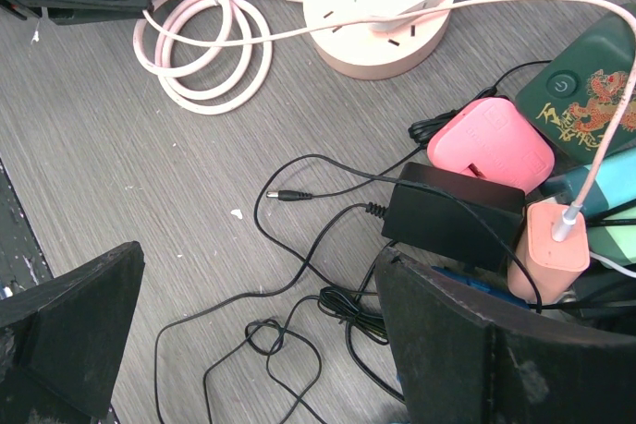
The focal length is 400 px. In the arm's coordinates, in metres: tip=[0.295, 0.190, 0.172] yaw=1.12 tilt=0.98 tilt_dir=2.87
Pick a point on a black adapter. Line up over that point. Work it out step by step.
Black adapter: pixel (429, 223)
Where the gripper would land: (315, 247)
Gap right in the image ≈ 0.076 m
Gap up in the image ≈ 0.016 m
Image right, in the arm's axes = (cos(yaw), sin(yaw)) = (cos(1.12), sin(1.12)) = (0.436, 0.900)
Image up, in the arm's axes = (-sin(yaw), cos(yaw)) = (-0.900, 0.436)
Move = gap right · image right + gap up · image up = 0.076 · (0.436, 0.900) + 0.016 · (-0.900, 0.436) = (0.019, 0.075) m
Goal = tip + move = (0.295, 0.190) + (0.019, 0.075) = (0.314, 0.265) m
Distance to move = √(0.019² + 0.075²) = 0.077 m
Lined up before moving (within 0.02 m)? 0.077 ≥ 0.02, so no
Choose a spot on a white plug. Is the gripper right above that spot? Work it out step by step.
White plug: pixel (393, 3)
Where the gripper would land: (315, 247)
Gap right in the image ≈ 0.058 m
Gap up in the image ≈ 0.149 m
Image right, in the arm's axes = (cos(yaw), sin(yaw)) = (cos(1.12), sin(1.12)) = (0.436, 0.900)
Image up, in the arm's axes = (-sin(yaw), cos(yaw)) = (-0.900, 0.436)
Move = gap right · image right + gap up · image up = 0.058 · (0.436, 0.900) + 0.149 · (-0.900, 0.436) = (-0.109, 0.117) m
Goal = tip + move = (0.295, 0.190) + (-0.109, 0.117) = (0.186, 0.307) m
Distance to move = √((-0.109)² + 0.117²) = 0.160 m
Lined up (within 0.02 m)? 0.160 ≥ 0.02, so no
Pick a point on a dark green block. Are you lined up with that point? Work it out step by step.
Dark green block: pixel (568, 100)
Where the gripper would land: (315, 247)
Gap right in the image ≈ 0.146 m
Gap up in the image ≈ 0.080 m
Image right, in the arm's axes = (cos(yaw), sin(yaw)) = (cos(1.12), sin(1.12)) = (0.436, 0.900)
Image up, in the arm's axes = (-sin(yaw), cos(yaw)) = (-0.900, 0.436)
Move = gap right · image right + gap up · image up = 0.146 · (0.436, 0.900) + 0.080 · (-0.900, 0.436) = (-0.008, 0.166) m
Goal = tip + move = (0.295, 0.190) + (-0.008, 0.166) = (0.287, 0.356) m
Distance to move = √((-0.008)² + 0.166²) = 0.166 m
Lined up (within 0.02 m)? 0.166 ≥ 0.02, so no
